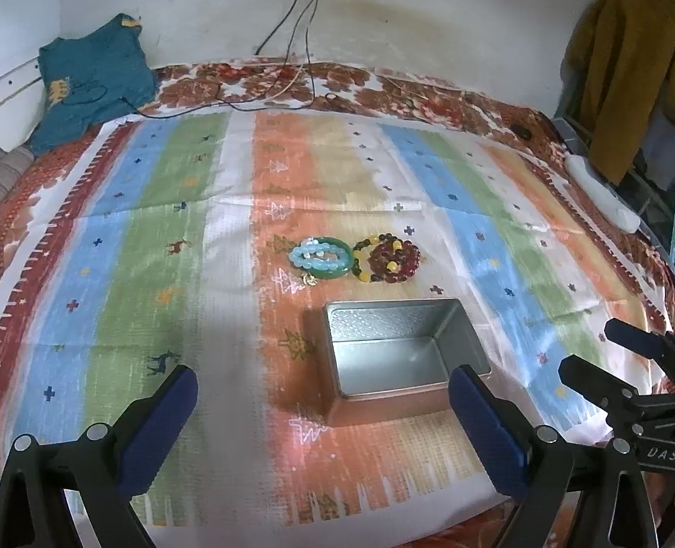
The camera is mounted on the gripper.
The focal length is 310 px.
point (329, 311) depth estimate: 261 mm.
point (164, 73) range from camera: 737 mm.
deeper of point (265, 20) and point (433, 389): Point (265, 20).
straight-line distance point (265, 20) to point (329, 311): 1027 mm.
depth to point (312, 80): 837 mm.
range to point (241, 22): 742 mm.
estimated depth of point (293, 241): 398 mm.
